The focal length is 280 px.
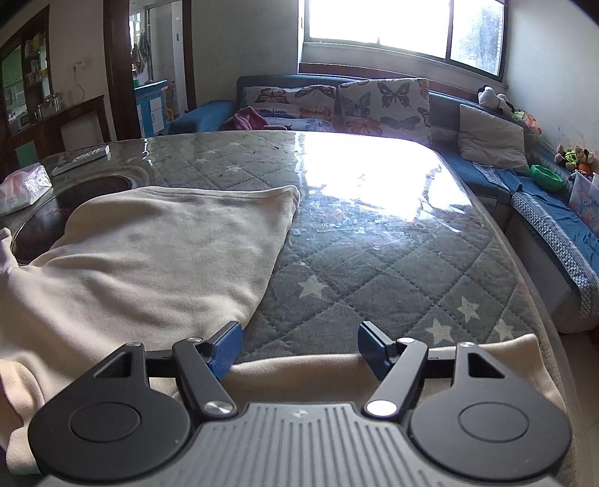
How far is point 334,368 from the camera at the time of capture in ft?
0.431

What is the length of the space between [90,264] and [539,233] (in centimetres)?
156.3

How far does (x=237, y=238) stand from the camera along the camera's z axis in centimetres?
25.4

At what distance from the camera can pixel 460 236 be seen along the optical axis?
10.71 inches

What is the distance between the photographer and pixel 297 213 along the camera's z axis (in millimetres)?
290

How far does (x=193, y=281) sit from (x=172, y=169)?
0.891 ft

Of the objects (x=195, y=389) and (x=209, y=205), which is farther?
(x=209, y=205)

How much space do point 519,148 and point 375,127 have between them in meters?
1.121

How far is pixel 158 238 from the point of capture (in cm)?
25.1

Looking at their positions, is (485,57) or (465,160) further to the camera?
(485,57)

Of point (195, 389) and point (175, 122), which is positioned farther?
point (175, 122)

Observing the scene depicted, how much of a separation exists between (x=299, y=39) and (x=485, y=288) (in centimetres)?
203.7

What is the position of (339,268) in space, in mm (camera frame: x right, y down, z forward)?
(33, 6, 233)

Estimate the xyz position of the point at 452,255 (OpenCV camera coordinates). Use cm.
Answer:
(15.2, -0.5, 24.9)

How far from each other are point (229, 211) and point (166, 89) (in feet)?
11.947

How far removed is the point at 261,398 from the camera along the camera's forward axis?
125mm

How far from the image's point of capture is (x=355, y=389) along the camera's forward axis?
0.129m

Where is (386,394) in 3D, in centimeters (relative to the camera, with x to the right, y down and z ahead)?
(2.1, 3.3, 6.1)

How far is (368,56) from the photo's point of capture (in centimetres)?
191.6

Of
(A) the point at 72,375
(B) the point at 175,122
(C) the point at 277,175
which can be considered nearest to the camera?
(A) the point at 72,375

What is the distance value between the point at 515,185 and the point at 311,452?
176.1 cm

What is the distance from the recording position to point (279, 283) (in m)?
0.218

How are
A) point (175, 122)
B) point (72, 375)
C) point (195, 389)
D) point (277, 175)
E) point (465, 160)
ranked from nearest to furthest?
point (195, 389) → point (72, 375) → point (277, 175) → point (175, 122) → point (465, 160)
